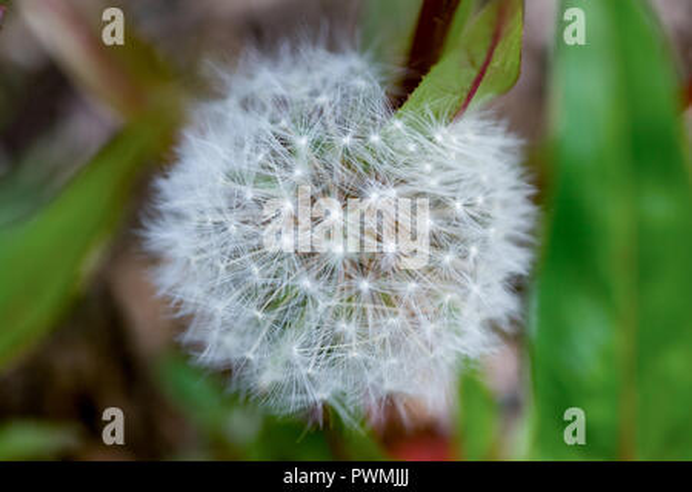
The dandelion seed sits 12.0 centimetres from the camera.
The picture puts the point at (685, 285) at a depth of 11.3 centimetres.
The distance from the camera to the point at (595, 80) is 11.3 centimetres.
The distance between the lens and the point at (429, 359) is 12.3 centimetres.
